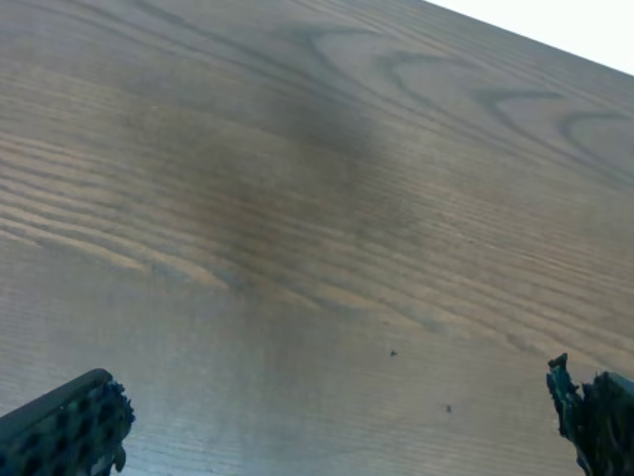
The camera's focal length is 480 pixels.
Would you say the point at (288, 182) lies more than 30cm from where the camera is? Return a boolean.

True

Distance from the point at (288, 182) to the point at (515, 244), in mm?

roughly 216mm

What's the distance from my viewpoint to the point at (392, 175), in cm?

43.2cm, roughly.

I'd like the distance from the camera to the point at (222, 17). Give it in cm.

Close to 45.0cm.

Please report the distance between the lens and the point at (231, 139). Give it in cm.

The depth is 41.4cm.

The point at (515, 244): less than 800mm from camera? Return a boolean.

True

